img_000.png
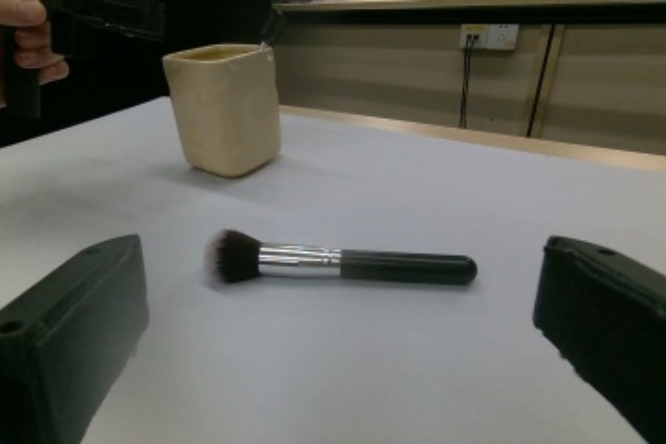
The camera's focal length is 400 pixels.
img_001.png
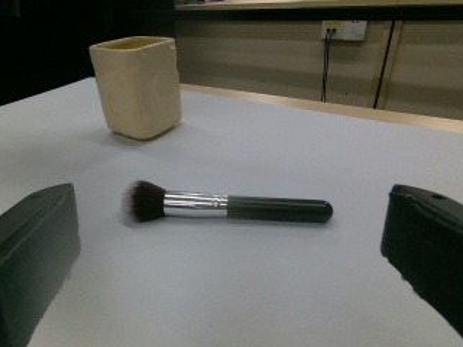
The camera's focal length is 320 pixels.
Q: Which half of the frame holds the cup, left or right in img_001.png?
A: left
